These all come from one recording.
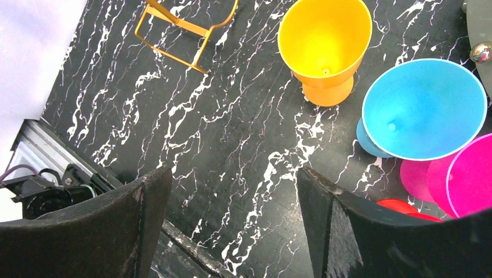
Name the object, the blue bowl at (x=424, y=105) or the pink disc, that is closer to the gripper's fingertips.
blue bowl
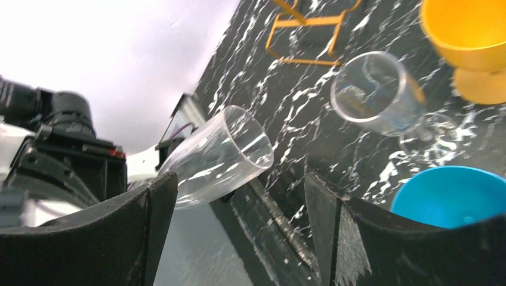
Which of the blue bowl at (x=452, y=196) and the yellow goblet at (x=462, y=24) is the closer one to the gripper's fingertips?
blue bowl
